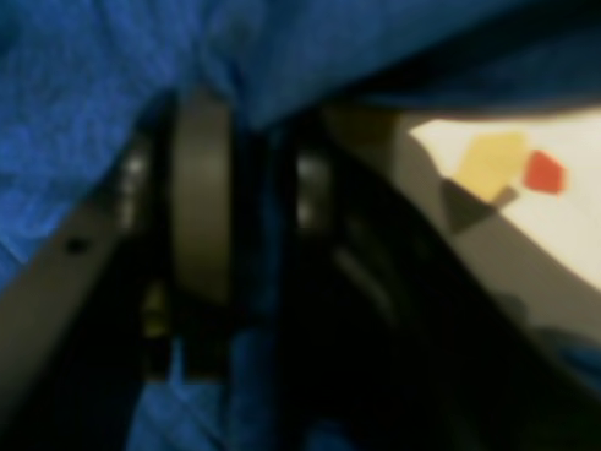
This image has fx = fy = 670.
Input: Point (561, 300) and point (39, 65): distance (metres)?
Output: Roughly 0.09m.
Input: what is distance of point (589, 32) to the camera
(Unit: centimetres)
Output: Roughly 8cm.
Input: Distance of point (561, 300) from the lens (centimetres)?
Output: Roughly 9cm.
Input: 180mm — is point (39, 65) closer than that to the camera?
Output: Yes.
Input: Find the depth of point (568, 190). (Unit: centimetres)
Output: Roughly 9cm.
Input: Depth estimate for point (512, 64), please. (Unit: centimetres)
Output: Roughly 8cm.
